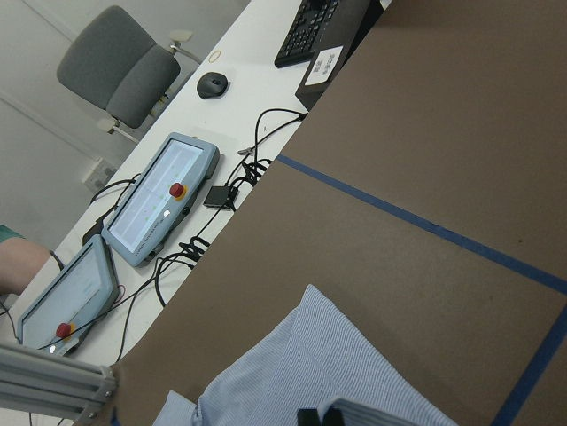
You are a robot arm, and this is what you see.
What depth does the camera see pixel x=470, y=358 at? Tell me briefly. The range from the camera to pixel x=470, y=358 is 32.3 cm.
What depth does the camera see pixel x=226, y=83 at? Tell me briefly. The range from the camera to pixel x=226, y=83 is 100.1 cm.
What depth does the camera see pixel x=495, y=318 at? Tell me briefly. The range from the camera to pixel x=495, y=318 is 32.8 cm.
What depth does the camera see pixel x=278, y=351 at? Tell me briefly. The range from the camera to pixel x=278, y=351 is 42.9 cm.
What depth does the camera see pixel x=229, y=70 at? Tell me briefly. The range from the camera to pixel x=229, y=70 is 106.0 cm.
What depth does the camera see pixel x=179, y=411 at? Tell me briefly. The range from the camera to pixel x=179, y=411 is 44.5 cm.
